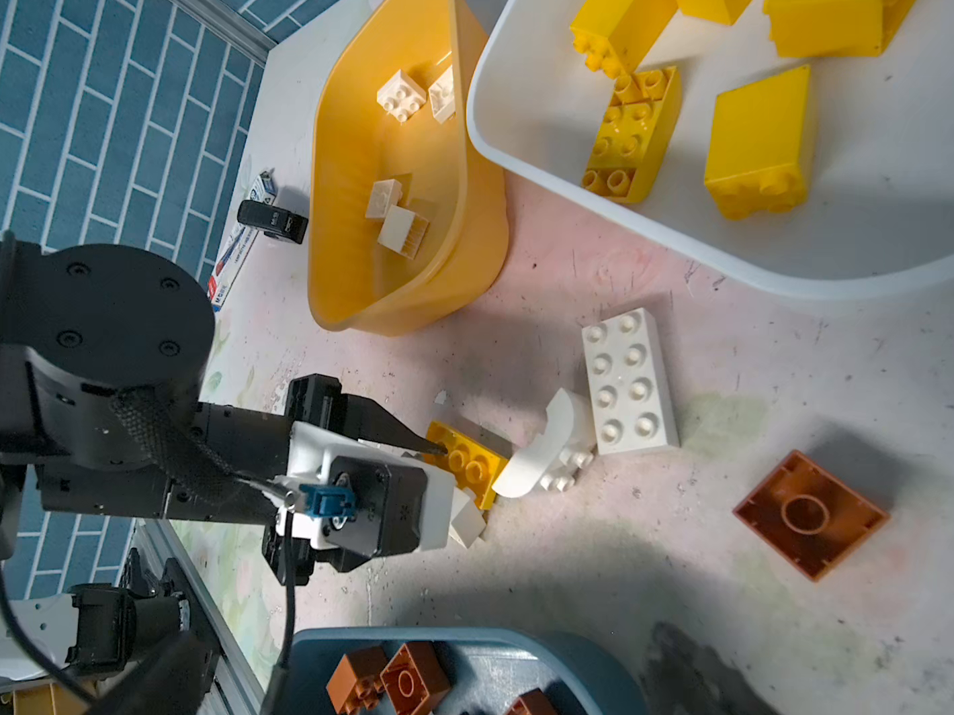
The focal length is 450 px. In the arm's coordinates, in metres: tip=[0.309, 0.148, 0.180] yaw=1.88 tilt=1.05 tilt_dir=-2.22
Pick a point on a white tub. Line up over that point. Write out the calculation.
White tub: pixel (930, 178)
Spot straight below the gripper: (668, 593)
Offset right in the picture ≈ 0.117 m
Offset up in the picture ≈ 0.142 m
Picture right, in the arm's axes = (cos(yaw), sin(yaw)) = (cos(1.88), sin(1.88)) = (-0.304, 0.953)
Picture up, in the arm's axes = (-sin(yaw), cos(yaw)) = (-0.953, -0.304)
Move = offset right × picture right + offset up × picture up = 0.117 × (-0.304, 0.953) + 0.142 × (-0.953, -0.304) = (-0.171, 0.068) m
New position = tip + move = (0.309, 0.148) + (-0.171, 0.068) = (0.138, 0.216) m
Distance to move = √((-0.171)² + 0.068²) = 0.184 m
Lined up already (within 0.02 m)? 0.184 ≥ 0.02, so no
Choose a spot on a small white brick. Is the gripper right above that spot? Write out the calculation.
Small white brick: pixel (621, 343)
Spot straight below the gripper: (668, 593)
Offset right in the picture ≈ 0.003 m
Offset up in the picture ≈ 0.109 m
Picture right, in the arm's axes = (cos(yaw), sin(yaw)) = (cos(1.88), sin(1.88)) = (-0.304, 0.953)
Picture up, in the arm's axes = (-sin(yaw), cos(yaw)) = (-0.953, -0.304)
Move = offset right × picture right + offset up × picture up = 0.003 × (-0.304, 0.953) + 0.109 × (-0.953, -0.304) = (-0.105, -0.030) m
New position = tip + move = (0.309, 0.148) + (-0.105, -0.030) = (0.204, 0.118) m
Distance to move = √((-0.105)² + (-0.030)²) = 0.109 m
Lined up (within 0.02 m)? 0.109 ≥ 0.02, so no
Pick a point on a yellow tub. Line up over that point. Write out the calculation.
Yellow tub: pixel (414, 38)
Spot straight below the gripper: (668, 593)
Offset right in the picture ≈ -0.112 m
Offset up in the picture ≈ 0.392 m
Picture right, in the arm's axes = (cos(yaw), sin(yaw)) = (cos(1.88), sin(1.88)) = (-0.304, 0.953)
Picture up, in the arm's axes = (-sin(yaw), cos(yaw)) = (-0.953, -0.304)
Move = offset right × picture right + offset up × picture up = -0.112 × (-0.304, 0.953) + 0.392 × (-0.953, -0.304) = (-0.340, -0.226) m
New position = tip + move = (0.309, 0.148) + (-0.340, -0.226) = (-0.031, -0.078) m
Distance to move = √((-0.340)² + (-0.226)²) = 0.408 m
Lined up already (within 0.02 m)? 0.408 ≥ 0.02, so no
